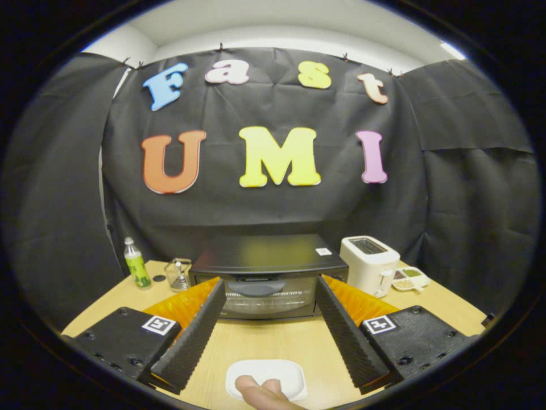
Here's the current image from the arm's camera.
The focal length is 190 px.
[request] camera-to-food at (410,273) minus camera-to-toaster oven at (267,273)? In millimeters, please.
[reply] 167 mm
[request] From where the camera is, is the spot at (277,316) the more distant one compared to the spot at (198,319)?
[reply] Yes
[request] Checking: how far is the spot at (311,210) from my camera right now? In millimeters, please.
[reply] 764 mm
